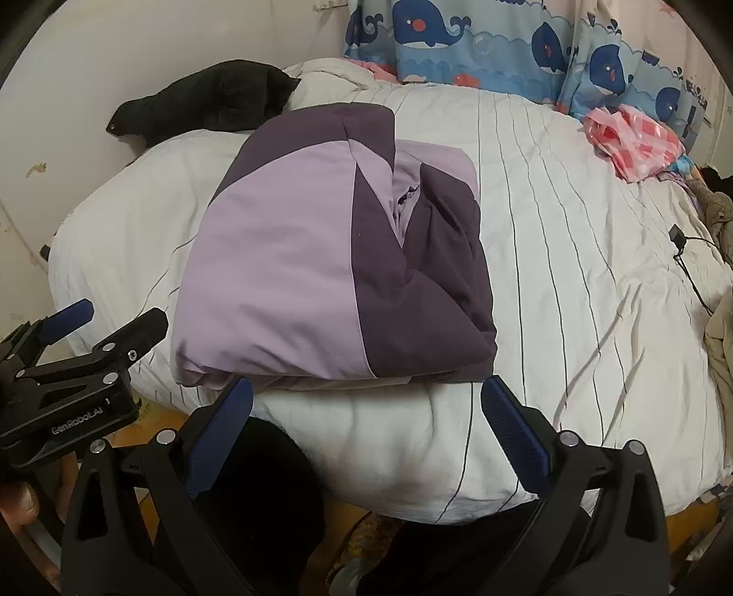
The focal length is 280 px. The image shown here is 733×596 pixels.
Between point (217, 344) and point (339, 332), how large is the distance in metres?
0.107

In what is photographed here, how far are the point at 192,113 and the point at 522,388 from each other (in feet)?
2.856

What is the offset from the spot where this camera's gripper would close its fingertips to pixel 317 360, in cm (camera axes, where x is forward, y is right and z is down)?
(8.0, -3.9, 0.7)

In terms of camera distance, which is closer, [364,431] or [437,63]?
[364,431]

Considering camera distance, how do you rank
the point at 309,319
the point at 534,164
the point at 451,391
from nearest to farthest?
the point at 309,319
the point at 451,391
the point at 534,164

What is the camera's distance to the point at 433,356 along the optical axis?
0.205m

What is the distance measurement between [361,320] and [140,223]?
0.489 metres

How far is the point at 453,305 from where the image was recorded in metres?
0.215

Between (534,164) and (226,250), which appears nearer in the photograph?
(226,250)

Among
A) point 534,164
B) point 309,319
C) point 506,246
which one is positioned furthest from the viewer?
point 534,164

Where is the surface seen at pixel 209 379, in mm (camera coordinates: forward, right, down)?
(253, -163, 79)

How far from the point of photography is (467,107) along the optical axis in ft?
2.357

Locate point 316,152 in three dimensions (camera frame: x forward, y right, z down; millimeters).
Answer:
(272, -54, -162)

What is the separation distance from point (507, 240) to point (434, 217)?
8.67 inches

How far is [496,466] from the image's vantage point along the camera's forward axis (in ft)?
0.724

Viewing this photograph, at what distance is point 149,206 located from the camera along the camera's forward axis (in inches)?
16.21

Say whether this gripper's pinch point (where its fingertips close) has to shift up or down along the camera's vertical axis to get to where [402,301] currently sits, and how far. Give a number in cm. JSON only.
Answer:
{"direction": "up", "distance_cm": 3.8}

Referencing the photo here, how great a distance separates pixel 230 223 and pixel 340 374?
0.184 meters

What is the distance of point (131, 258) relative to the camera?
1.216 ft

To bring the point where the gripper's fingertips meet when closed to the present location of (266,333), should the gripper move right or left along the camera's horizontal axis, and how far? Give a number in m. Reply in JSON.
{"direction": "left", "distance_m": 0.079}

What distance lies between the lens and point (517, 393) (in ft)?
0.922

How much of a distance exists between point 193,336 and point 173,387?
0.184 meters

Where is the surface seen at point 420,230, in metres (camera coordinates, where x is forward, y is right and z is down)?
(0.278, 0.054, -0.073)

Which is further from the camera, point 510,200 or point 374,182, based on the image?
point 510,200

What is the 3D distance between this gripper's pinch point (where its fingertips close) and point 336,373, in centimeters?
8.9

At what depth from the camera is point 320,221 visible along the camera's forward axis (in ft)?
0.774

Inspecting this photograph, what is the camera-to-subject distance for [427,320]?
20.6 cm
